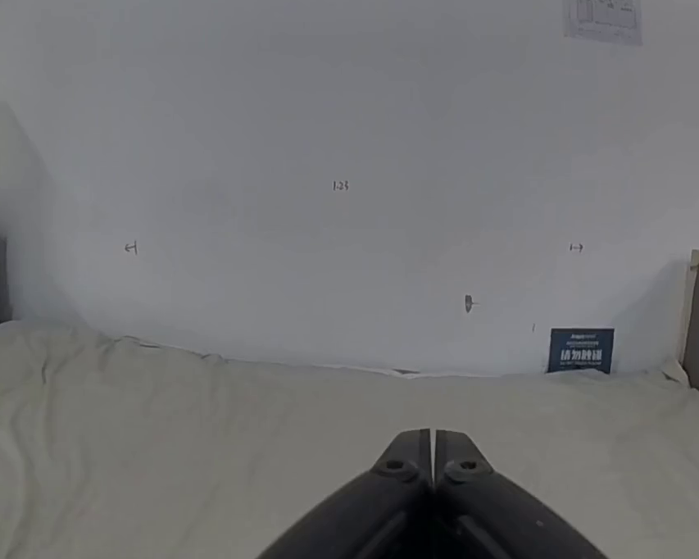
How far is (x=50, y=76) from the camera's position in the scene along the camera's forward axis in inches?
50.91

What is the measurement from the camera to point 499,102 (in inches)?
41.12

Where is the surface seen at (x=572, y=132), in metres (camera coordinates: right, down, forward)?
(0.547, -0.364, 1.020)

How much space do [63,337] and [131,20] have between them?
94.6 cm

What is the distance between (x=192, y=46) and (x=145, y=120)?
25.1cm

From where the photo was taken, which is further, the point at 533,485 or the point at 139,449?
the point at 139,449

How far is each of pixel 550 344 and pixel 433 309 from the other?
12.52 inches

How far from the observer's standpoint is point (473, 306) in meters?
1.136

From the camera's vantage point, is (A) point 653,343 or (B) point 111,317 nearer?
(A) point 653,343

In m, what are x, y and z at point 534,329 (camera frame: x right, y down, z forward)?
(0.466, 0.133, 1.115)

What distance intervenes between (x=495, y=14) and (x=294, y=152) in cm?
63.0

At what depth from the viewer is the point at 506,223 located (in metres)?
1.089

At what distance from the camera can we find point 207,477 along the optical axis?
662 mm

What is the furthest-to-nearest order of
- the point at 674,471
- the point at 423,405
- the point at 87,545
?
the point at 423,405 > the point at 674,471 > the point at 87,545

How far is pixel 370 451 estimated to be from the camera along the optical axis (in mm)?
758

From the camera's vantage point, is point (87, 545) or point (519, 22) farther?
point (519, 22)

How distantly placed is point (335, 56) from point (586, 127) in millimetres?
669

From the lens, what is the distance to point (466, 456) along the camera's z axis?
3.78 inches

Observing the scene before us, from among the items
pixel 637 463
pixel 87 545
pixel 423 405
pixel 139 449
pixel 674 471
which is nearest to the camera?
pixel 87 545

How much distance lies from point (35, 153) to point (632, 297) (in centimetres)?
189.4

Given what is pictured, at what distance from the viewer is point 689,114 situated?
94.2 centimetres

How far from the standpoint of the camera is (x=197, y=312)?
1284 mm

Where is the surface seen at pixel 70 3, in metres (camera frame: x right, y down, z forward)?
(-1.010, -0.884, 1.242)
